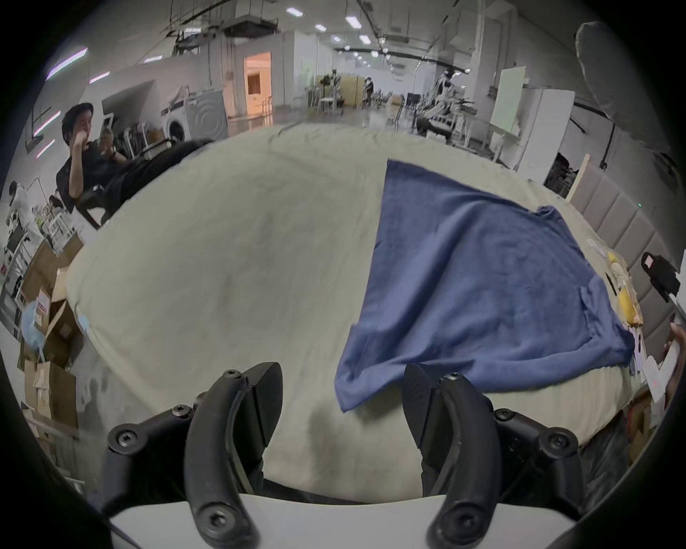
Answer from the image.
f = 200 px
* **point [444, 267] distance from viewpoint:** 0.231 meters
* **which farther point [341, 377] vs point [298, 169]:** point [298, 169]
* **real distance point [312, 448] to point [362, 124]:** 4.708 meters
